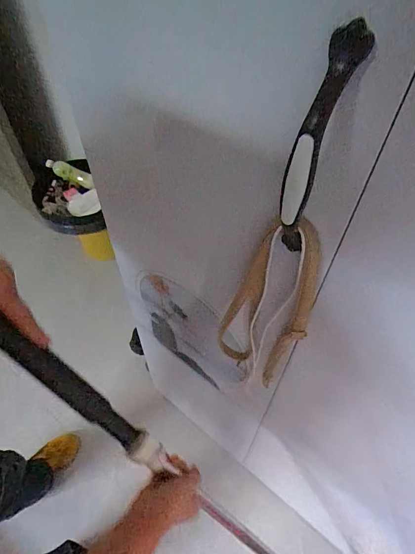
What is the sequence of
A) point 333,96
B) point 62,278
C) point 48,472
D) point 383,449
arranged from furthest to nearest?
point 62,278 → point 48,472 → point 383,449 → point 333,96

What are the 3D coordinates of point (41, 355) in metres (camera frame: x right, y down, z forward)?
(-0.177, 0.084, 0.381)

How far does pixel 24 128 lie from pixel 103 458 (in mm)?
1342

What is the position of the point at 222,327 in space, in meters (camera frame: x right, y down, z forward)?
(0.021, 0.073, 0.515)

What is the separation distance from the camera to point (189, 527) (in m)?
1.065

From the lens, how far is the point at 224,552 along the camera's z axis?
1.040 m

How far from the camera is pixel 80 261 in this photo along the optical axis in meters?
1.605

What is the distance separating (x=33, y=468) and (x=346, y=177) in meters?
1.251

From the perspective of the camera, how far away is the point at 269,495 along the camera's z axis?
42.26 inches

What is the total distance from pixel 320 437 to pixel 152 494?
1.171ft

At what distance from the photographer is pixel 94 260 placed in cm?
160.4

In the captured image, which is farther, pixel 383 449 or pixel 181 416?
pixel 181 416

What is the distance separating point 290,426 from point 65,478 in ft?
2.713

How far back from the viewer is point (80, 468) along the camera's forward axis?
3.873 ft

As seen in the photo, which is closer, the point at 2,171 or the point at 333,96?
the point at 333,96

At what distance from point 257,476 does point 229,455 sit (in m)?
0.105

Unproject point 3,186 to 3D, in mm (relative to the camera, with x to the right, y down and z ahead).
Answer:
(-999, -442, 1754)

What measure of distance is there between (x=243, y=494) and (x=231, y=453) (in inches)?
4.90

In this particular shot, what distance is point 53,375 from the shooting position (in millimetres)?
392

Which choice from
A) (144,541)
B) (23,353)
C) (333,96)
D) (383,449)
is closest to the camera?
(333,96)

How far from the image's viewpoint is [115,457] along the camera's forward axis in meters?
1.229

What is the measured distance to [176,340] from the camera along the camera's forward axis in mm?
759

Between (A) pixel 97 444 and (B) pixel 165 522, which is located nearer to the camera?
(B) pixel 165 522
